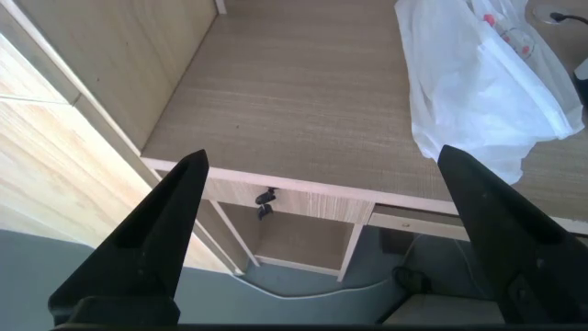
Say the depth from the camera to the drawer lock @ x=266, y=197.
Roughly 41.7 cm.
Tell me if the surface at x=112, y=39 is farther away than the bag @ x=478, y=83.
Yes.
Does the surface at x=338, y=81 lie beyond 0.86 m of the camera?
No.
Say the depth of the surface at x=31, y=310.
Roughly 99.7 cm.
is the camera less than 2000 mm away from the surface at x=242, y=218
Yes.
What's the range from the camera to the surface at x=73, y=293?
Roughly 6.7 cm.
